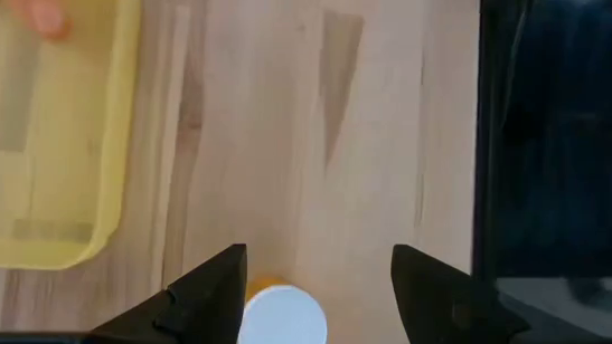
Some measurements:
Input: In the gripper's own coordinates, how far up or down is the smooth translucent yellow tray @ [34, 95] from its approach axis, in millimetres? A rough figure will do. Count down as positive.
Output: -40
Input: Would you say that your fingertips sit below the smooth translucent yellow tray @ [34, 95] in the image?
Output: yes
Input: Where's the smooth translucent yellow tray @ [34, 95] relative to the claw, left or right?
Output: left
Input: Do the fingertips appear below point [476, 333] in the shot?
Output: no
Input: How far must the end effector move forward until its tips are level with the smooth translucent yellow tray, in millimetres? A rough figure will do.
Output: 134
